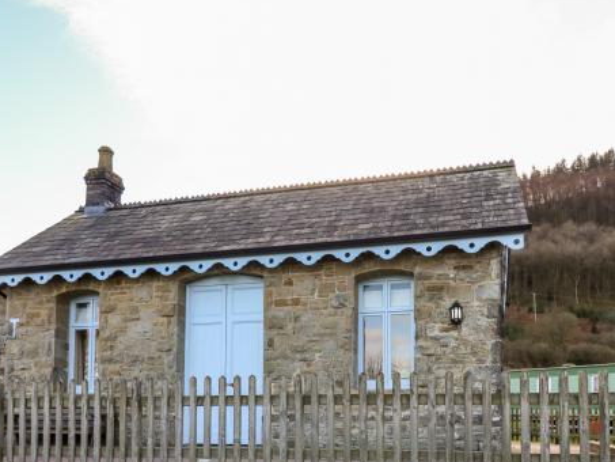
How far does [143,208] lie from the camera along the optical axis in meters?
13.3

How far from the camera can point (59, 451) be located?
22.2 ft

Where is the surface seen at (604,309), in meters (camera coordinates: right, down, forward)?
(23.93, 6.33, 53.75)

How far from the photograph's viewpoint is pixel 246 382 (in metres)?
10.5

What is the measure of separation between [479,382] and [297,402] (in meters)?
3.54

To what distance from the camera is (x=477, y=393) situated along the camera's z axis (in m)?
5.77

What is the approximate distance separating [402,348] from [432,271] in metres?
1.26

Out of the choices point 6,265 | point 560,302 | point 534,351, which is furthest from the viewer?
point 560,302

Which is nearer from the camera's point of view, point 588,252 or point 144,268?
point 144,268

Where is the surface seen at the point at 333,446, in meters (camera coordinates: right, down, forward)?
(0.24, 1.99, 6.04)

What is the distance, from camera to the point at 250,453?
6154mm

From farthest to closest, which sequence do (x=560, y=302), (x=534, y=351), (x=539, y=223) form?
(x=539, y=223) > (x=560, y=302) > (x=534, y=351)

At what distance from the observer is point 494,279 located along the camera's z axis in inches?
360

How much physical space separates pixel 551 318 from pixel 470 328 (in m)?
39.4

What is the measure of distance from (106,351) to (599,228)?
63257 mm

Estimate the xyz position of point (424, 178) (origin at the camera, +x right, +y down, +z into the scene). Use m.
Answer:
(2.02, -0.90, 11.60)

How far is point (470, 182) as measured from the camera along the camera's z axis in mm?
10870

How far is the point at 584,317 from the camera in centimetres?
5260

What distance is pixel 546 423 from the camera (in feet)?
17.4

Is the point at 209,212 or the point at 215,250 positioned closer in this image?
the point at 215,250

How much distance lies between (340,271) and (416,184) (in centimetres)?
247

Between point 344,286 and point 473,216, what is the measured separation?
2.10 meters

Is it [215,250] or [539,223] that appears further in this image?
[539,223]
